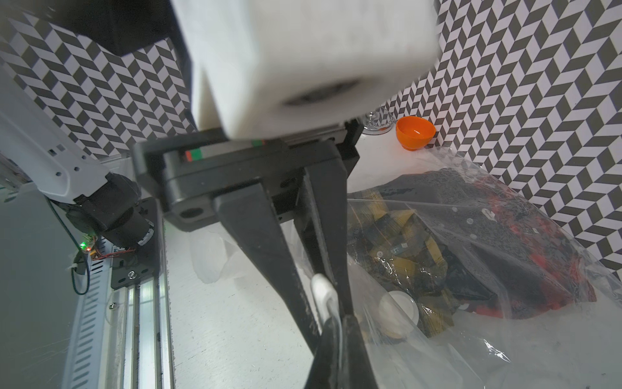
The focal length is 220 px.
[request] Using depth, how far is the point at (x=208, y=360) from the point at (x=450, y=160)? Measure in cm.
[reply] 62.7 centimeters
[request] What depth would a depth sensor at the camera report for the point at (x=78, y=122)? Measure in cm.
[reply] 52.1 centimeters
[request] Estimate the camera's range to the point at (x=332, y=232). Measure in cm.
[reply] 10.0 centimeters
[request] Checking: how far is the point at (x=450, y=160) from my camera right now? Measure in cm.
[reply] 55.0 centimeters
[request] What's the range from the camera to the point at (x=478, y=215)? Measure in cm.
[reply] 47.4 centimeters
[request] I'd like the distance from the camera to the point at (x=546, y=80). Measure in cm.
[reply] 38.5 centimeters
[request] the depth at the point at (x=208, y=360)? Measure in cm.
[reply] 31.7 centimeters
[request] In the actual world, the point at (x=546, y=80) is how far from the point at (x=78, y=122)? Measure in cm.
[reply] 98.8 centimeters
